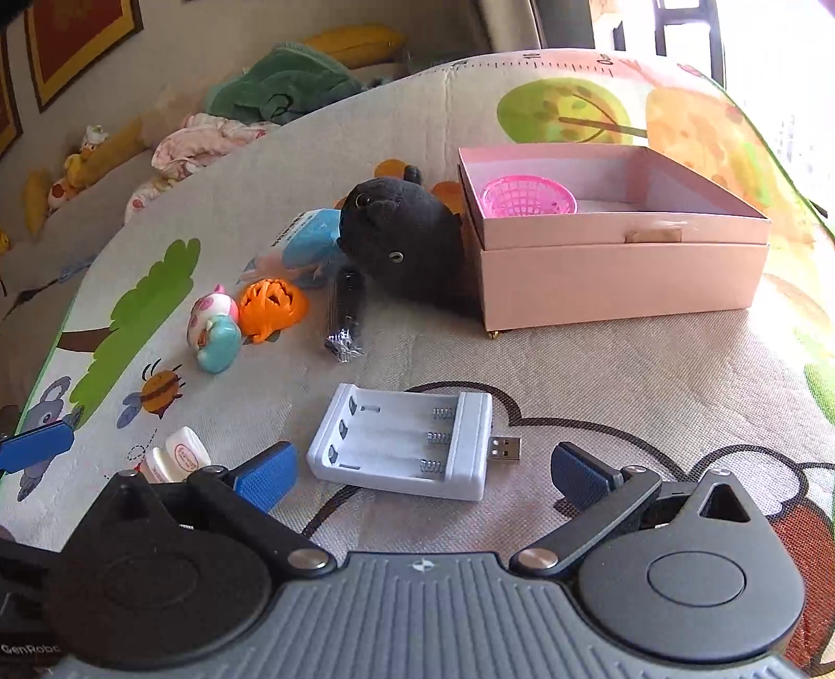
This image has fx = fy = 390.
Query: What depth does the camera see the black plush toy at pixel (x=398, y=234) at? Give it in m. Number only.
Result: 0.22
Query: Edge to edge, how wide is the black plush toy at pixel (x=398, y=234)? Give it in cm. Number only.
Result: 7
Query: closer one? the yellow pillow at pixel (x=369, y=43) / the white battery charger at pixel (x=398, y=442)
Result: white battery charger
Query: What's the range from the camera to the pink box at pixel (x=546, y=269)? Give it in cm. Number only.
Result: 20
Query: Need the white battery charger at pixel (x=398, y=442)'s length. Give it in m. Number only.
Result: 0.09
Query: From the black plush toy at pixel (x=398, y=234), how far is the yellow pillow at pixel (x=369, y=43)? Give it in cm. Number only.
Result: 93
